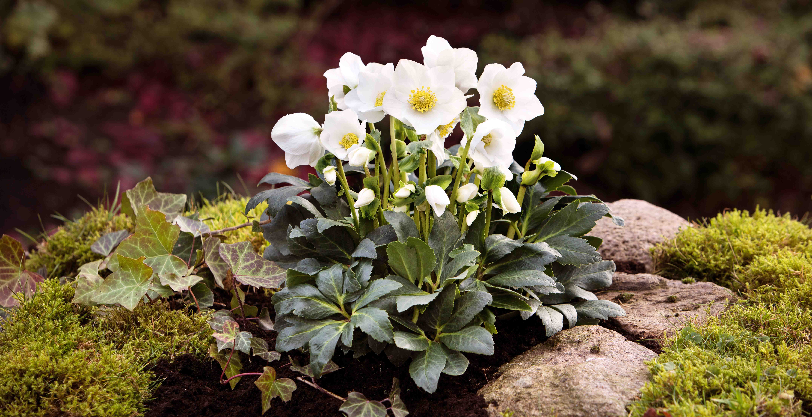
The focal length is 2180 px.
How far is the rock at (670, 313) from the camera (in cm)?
226.5
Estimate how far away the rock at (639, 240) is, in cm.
243.0
